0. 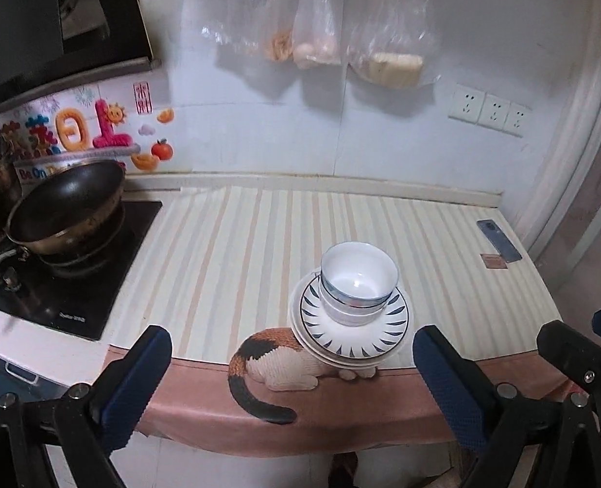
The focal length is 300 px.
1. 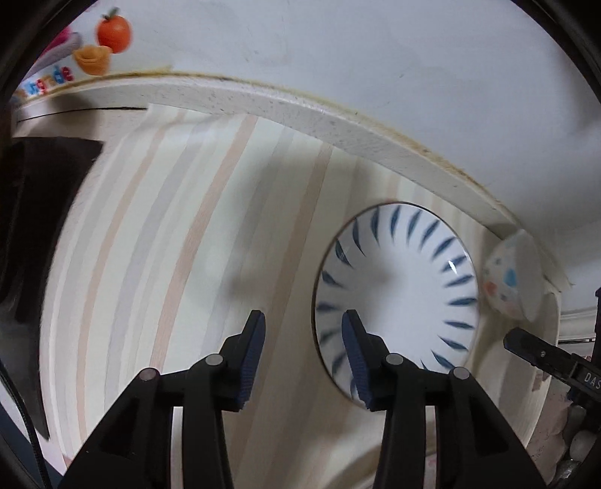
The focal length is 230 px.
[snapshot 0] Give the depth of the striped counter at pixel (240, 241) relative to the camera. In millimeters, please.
625 millimetres
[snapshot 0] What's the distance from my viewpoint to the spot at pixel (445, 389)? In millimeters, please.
84 millimetres
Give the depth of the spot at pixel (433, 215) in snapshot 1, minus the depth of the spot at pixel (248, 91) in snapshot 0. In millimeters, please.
-389 millimetres
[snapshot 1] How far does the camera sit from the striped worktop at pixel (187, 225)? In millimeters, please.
174 millimetres
